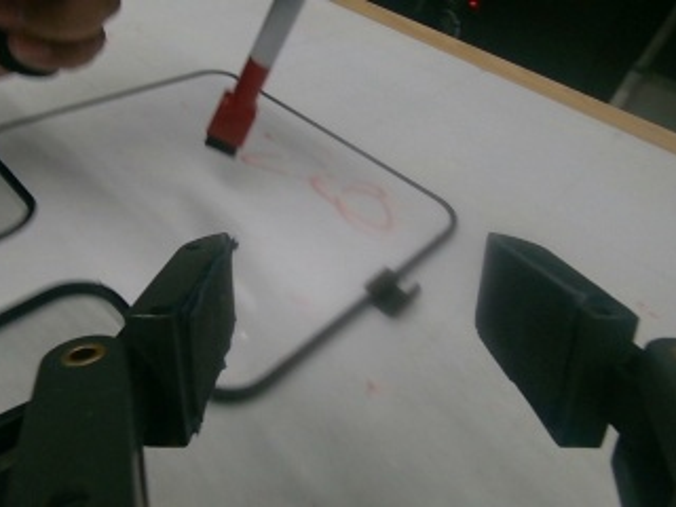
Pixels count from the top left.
Query: As seen in the photo, which lies farther from the camera: the red marker near column 243, row 91 or the small whiteboard near column 138, row 138?
1. the small whiteboard
2. the red marker
Result: 1
Query: How much is the distance from the small whiteboard near column 138, row 138 to the red marker near column 243, row 91?
1. 5 centimetres
2. 1 centimetre
3. 2 centimetres
4. 11 centimetres
Result: 4
Query: i need the depth for point column 106, row 182
1. 22 centimetres
2. 13 centimetres
3. 37 centimetres
Result: 1
Query: What distance is point column 554, row 26 from the camera at?
1. 61 centimetres
2. 96 centimetres
3. 39 centimetres
4. 151 centimetres
Result: 4
Query: distance from camera to point column 531, row 222?
1. 25 centimetres
2. 39 centimetres
3. 17 centimetres
Result: 1
Query: What's the depth of point column 649, row 237 in this frame?
1. 26 centimetres
2. 9 centimetres
3. 15 centimetres
Result: 1
Query: Please compute the straight-line distance between point column 106, row 182 and point column 624, row 345.
1. 61 centimetres
2. 37 centimetres
3. 22 centimetres
4. 102 centimetres
Result: 3
Query: Could you tell me how far apart point column 531, row 222 and point column 170, row 121 really are?
1. 21 centimetres
2. 8 centimetres
3. 13 centimetres
Result: 1
